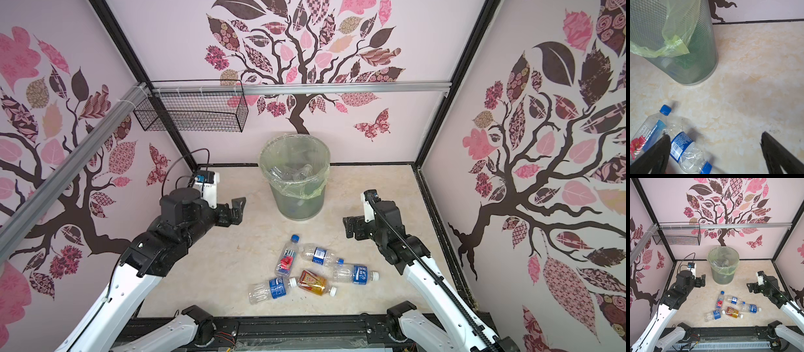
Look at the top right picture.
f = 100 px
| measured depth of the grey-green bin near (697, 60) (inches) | 10.9 |
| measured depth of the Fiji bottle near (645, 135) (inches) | 10.8 |
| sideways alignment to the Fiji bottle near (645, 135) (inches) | left: 7.7 |
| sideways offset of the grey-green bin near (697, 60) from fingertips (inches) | left: 1.8 |
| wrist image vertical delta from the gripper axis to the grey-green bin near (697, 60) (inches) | up: 0.6 |
